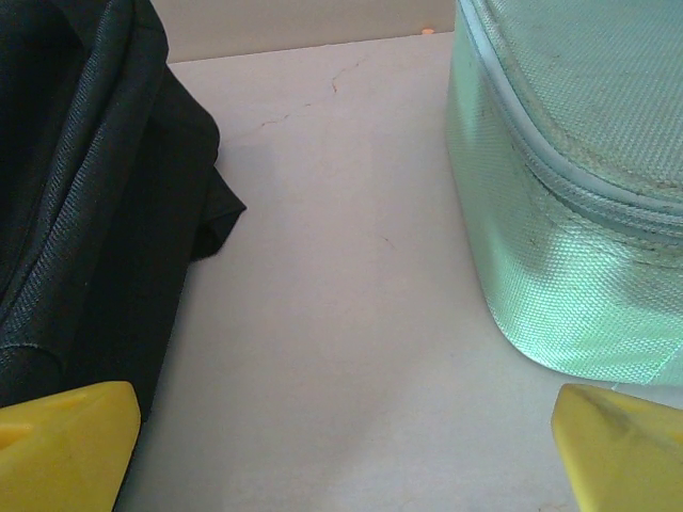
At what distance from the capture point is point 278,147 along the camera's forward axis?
0.920 ft

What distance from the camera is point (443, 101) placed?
29.9 centimetres

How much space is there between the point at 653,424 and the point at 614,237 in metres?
0.055

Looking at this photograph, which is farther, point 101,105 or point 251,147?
point 251,147

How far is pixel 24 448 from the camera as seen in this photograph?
0.211ft

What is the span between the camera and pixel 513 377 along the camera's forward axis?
0.164 meters

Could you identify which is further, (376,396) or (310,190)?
(310,190)

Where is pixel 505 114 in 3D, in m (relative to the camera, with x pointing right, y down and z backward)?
(0.059, -0.050, -0.149)

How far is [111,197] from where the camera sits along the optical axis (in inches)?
5.50

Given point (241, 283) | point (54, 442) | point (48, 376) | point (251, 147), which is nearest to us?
point (54, 442)

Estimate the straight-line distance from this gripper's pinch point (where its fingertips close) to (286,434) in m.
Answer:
0.075

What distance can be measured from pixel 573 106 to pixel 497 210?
0.177 feet

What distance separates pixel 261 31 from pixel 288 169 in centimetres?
22.2

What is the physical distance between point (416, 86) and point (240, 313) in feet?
0.728

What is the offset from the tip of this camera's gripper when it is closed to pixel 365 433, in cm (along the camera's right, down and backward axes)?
(0.8, 3.2, -6.1)

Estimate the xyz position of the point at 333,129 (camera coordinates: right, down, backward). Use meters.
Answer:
(-0.004, -0.087, -0.288)

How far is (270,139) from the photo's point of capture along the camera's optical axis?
28.8 cm

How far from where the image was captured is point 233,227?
234 mm

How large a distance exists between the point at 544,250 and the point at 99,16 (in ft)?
0.661

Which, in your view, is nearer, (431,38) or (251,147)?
(251,147)

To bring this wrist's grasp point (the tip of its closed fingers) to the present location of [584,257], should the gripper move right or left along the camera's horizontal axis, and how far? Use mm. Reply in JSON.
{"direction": "right", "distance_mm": 71}

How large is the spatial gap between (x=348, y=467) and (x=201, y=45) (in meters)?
0.413

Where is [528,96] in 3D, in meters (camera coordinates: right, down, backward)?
(0.061, -0.051, -0.134)

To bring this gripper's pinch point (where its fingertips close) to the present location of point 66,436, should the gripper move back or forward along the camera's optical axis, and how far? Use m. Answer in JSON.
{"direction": "back", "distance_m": 0.022}

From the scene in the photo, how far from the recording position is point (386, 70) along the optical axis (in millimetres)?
337

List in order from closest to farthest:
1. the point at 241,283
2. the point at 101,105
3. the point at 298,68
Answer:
the point at 101,105 < the point at 241,283 < the point at 298,68

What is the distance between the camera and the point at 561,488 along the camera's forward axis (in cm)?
13.8
